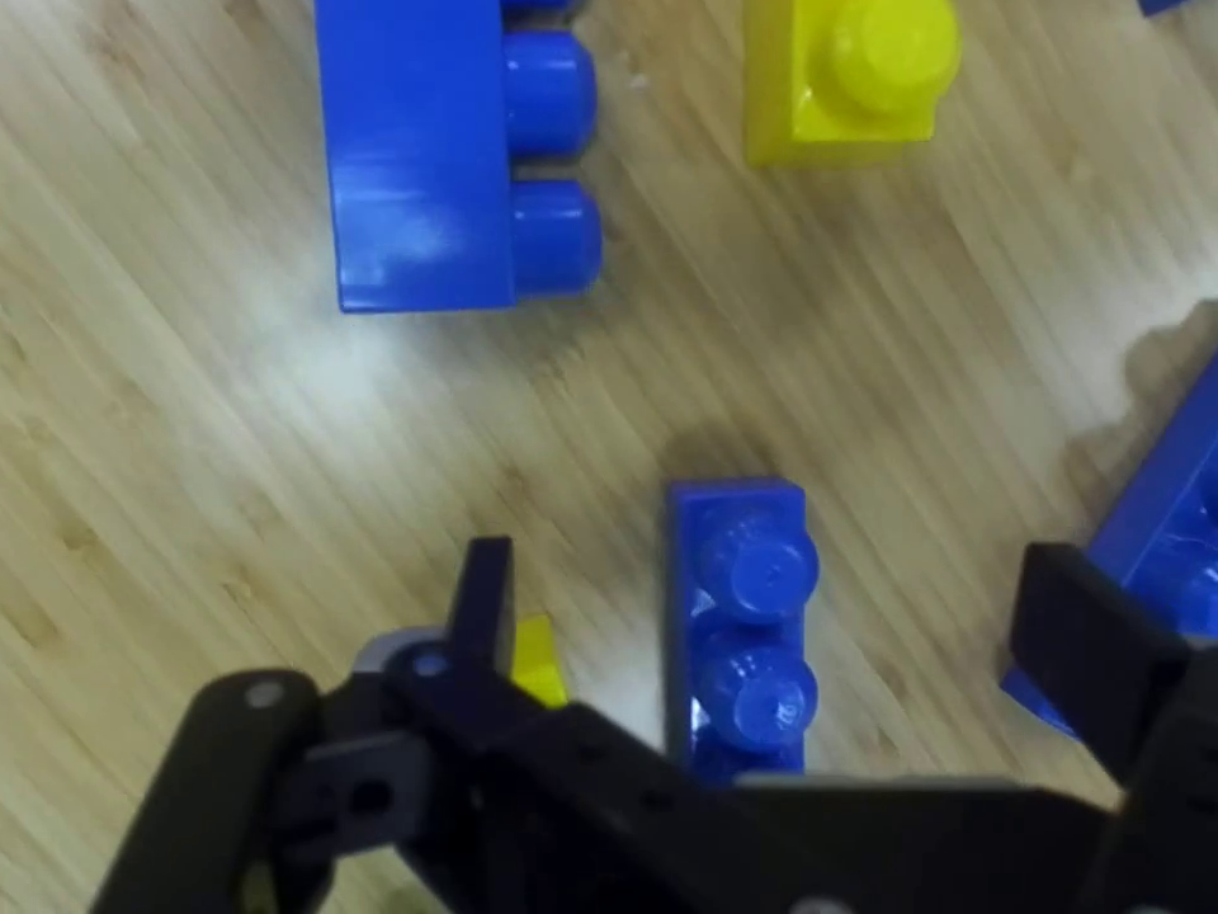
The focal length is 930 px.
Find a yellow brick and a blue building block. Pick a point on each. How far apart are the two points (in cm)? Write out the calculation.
Yellow brick: at (848, 59), depth ≈ 17.8 cm
Blue building block: at (459, 93), depth ≈ 19.4 cm
Offset across the image ≈ 7.7 cm
Depth offset = 19.4 - 17.8 = 1.6 cm
Distance = √(offset across the image² + depth offset²) = √(7.7² + 1.6²) = 7.9 cm
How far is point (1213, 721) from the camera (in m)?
0.097
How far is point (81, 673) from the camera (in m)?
0.230
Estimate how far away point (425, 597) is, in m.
0.237
